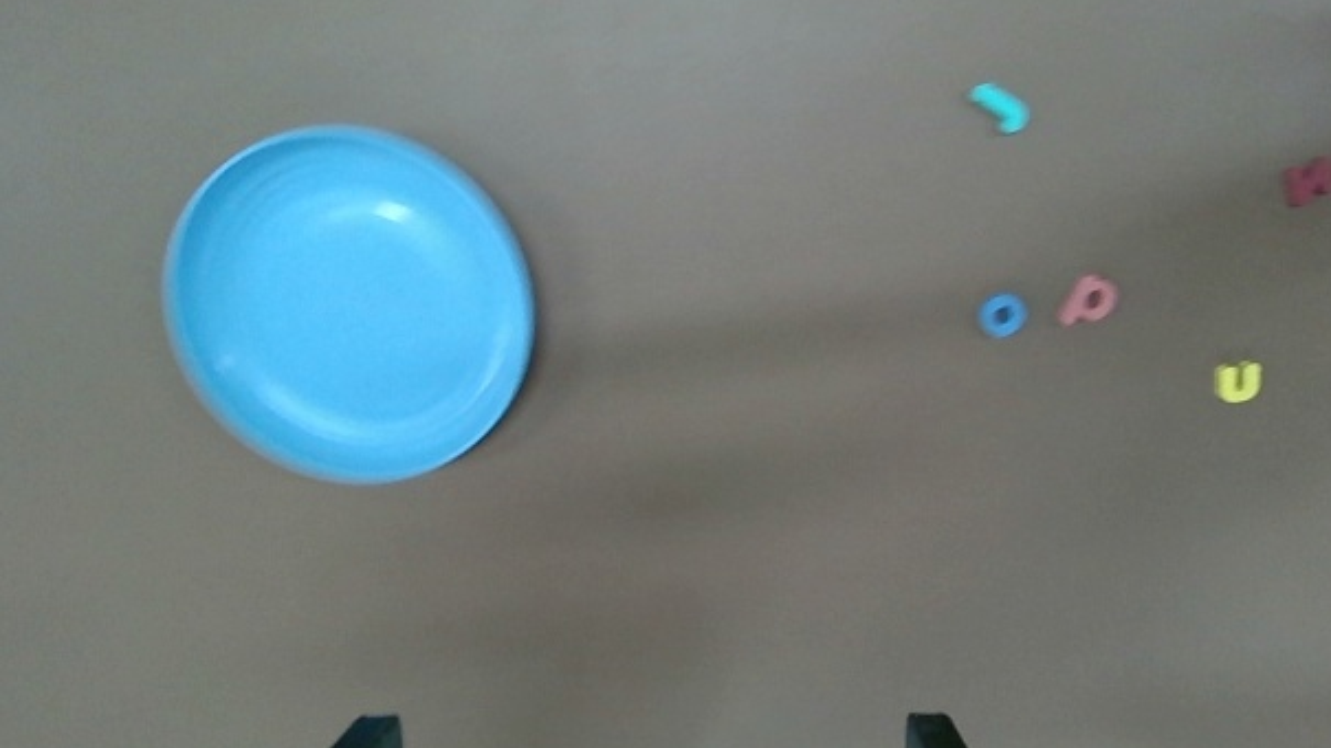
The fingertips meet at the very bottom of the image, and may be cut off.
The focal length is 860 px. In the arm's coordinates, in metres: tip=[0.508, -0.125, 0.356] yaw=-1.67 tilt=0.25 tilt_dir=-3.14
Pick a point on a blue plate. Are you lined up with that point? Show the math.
Blue plate: pixel (353, 304)
Spot straight below the gripper: (676, 315)
Error right in the picture ≈ -0.186 m
Error up in the picture ≈ 0.014 m
Picture right, in the arm's axes = (cos(yaw), sin(yaw)) = (cos(-1.67), sin(-1.67)) = (-0.099, -0.995)
Picture up, in the arm's axes = (-sin(yaw), cos(yaw)) = (0.995, -0.099)
Move = error right × picture right + error up × picture up = -0.186 × (-0.099, -0.995) + 0.014 × (0.995, -0.099) = (0.032, 0.184) m
Goal = tip + move = (0.508, -0.125) + (0.032, 0.184) = (0.540, 0.059) m
Distance to move = √(0.032² + 0.184²) = 0.187 m
Lined up (within 0.02 m)? 0.187 ≥ 0.02, so no
